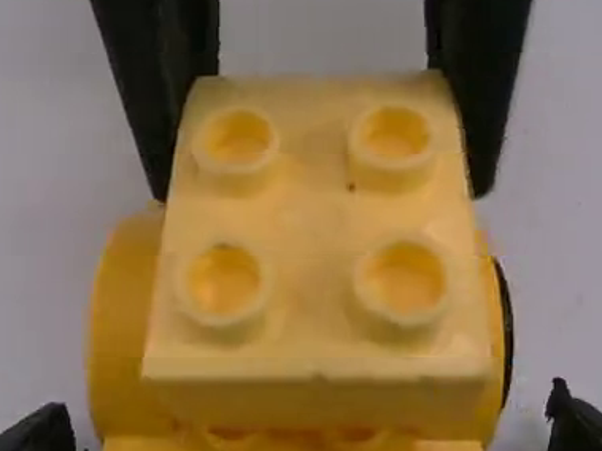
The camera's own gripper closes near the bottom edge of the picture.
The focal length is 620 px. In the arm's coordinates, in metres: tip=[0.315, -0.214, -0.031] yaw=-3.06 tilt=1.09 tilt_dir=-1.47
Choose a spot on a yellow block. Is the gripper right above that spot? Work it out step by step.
Yellow block: pixel (320, 292)
Spot straight below the gripper: (313, 435)
Error right in the image ~ 0.002 m
Error up in the image ~ 0.002 m
Image right, in the arm's axes = (cos(yaw), sin(yaw)) = (cos(-3.06), sin(-3.06)) = (-0.997, -0.082)
Image up, in the arm's axes = (-sin(yaw), cos(yaw)) = (0.082, -0.997)
Move = error right * image right + error up * image up = 0.002 * (-0.997, -0.082) + 0.002 * (0.082, -0.997) = (-0.002, -0.002) m
New position = tip + move = (0.315, -0.214) + (-0.002, -0.002) = (0.313, -0.216) m
Length of the move = sqrt((-0.002)**2 + (-0.002)**2) = 0.003 m
Lined up (within 0.02 m)? 0.003 < 0.02, so yes
